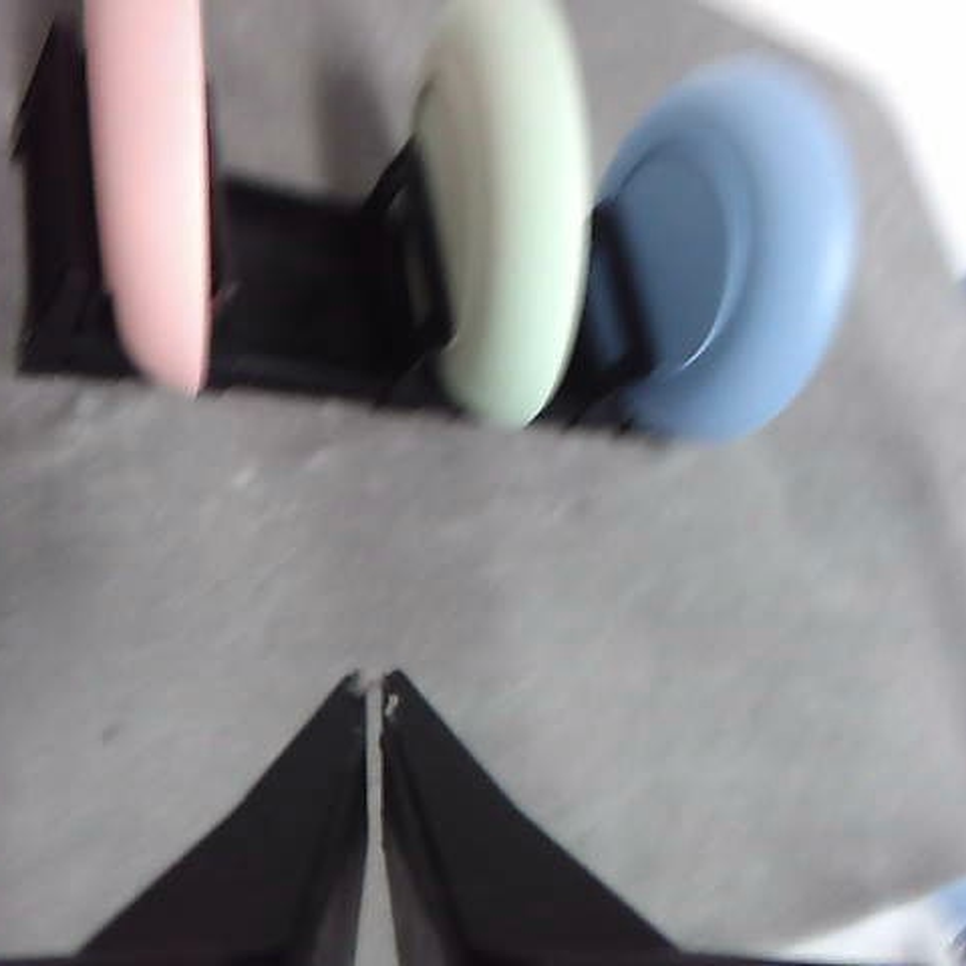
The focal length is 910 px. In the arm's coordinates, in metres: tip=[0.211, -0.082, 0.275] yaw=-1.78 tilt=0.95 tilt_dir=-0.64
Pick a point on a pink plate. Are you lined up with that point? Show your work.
Pink plate: at (143, 41)
Going straight down, the gripper lands at: (17, 861)
Offset right in the picture ~ -0.033 m, ignoring height (the point only appears right of the landing spot because of the viewpoint)
Offset up in the picture ~ 0.192 m
Picture right, in the arm's axes = (cos(yaw), sin(yaw)) = (cos(-1.78), sin(-1.78)) = (-0.208, -0.978)
Picture up, in the arm's axes = (-sin(yaw), cos(yaw)) = (0.978, -0.208)
Move = offset right * picture right + offset up * picture up = -0.033 * (-0.208, -0.978) + 0.192 * (0.978, -0.208) = (0.195, -0.008) m
New position = tip + move = (0.211, -0.082) + (0.195, -0.008) = (0.406, -0.090) m
Length of the move = sqrt(0.195**2 + (-0.008)**2) = 0.195 m
Lined up (within 0.02 m)? 0.195 >= 0.02, so no
